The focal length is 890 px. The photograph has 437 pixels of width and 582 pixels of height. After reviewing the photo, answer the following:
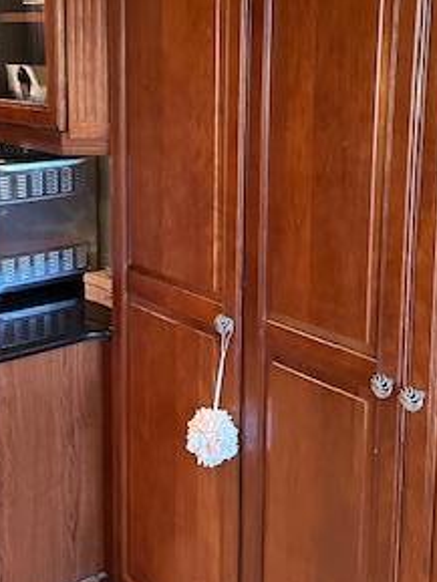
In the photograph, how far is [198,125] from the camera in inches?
69.8

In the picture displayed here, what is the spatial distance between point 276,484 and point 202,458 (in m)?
0.16

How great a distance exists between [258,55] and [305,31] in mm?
117

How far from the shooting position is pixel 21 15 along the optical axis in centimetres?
210

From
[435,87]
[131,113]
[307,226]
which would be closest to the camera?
[435,87]

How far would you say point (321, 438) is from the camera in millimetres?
1694

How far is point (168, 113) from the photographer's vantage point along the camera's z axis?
6.03 ft

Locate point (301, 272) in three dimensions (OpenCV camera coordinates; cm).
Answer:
(15, -4, 164)

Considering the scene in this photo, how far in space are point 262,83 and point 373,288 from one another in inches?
16.8

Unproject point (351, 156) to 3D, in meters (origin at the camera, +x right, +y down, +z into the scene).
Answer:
(0.22, -0.23, 1.50)

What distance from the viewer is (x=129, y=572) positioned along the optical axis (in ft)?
7.51

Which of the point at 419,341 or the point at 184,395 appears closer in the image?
the point at 419,341

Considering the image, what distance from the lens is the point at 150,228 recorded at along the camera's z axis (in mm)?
1965

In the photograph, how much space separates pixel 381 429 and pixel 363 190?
0.41 meters

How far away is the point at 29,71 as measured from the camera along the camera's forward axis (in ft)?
6.91

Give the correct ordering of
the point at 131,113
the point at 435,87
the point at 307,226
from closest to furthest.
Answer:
1. the point at 435,87
2. the point at 307,226
3. the point at 131,113

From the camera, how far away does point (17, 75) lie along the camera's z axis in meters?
2.15

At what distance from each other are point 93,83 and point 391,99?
0.81 meters

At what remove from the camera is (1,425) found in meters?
2.07

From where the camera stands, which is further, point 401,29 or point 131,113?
point 131,113

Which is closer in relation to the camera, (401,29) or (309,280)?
(401,29)

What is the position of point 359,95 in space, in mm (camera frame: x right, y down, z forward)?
(233, -323, 1467)
